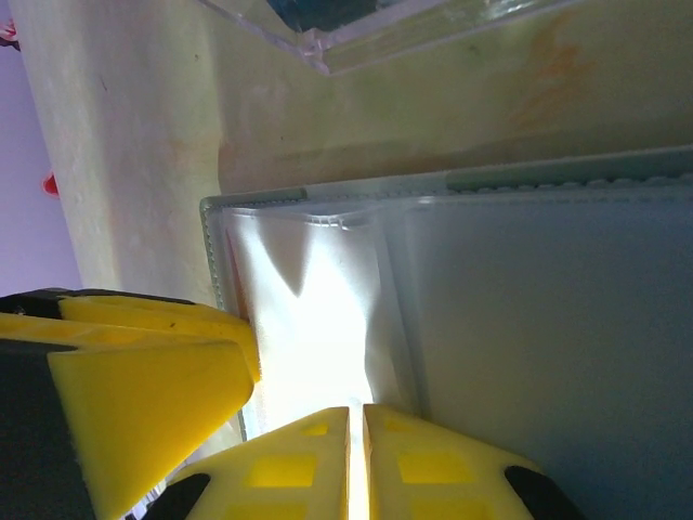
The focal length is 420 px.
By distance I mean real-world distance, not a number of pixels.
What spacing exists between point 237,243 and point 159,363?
0.055 meters

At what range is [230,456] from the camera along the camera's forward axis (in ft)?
0.225

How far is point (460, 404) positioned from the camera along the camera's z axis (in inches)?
3.03

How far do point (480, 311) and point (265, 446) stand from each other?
0.141ft

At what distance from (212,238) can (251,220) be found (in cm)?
2.8

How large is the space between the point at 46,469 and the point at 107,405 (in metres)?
0.015

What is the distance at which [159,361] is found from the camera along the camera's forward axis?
0.287 feet

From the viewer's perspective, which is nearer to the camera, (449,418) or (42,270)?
(449,418)

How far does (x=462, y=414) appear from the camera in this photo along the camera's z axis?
7.7 centimetres

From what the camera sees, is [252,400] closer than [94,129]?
Yes

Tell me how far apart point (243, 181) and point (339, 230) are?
51mm

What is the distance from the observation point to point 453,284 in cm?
7.2

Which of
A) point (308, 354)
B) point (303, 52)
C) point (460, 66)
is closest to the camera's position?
point (460, 66)

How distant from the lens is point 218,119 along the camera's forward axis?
0.132 metres

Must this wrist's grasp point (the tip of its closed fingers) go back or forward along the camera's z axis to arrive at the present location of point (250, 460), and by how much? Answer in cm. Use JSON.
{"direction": "back", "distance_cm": 2.5}

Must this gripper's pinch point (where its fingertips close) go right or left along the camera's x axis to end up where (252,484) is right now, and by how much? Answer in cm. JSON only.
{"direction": "left", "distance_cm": 1.7}

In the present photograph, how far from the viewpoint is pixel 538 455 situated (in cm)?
6.8

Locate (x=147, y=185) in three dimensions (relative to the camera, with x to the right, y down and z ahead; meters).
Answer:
(-0.099, -0.037, 0.205)

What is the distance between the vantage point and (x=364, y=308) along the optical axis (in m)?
0.091

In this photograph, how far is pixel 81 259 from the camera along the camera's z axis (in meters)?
0.447

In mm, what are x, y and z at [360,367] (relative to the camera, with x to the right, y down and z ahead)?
(2, 25, 97)

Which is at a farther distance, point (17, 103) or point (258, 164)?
point (17, 103)

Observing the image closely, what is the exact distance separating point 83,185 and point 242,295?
27.3 cm

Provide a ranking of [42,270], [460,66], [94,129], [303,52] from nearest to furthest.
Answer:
[460,66] → [303,52] → [94,129] → [42,270]

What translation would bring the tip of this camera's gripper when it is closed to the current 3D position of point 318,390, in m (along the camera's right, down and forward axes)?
(-0.010, -0.001, 0.022)

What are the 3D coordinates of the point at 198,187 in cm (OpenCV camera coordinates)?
(-5.6, -2.7, 15.7)

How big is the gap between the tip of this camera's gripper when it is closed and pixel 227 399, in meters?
0.032
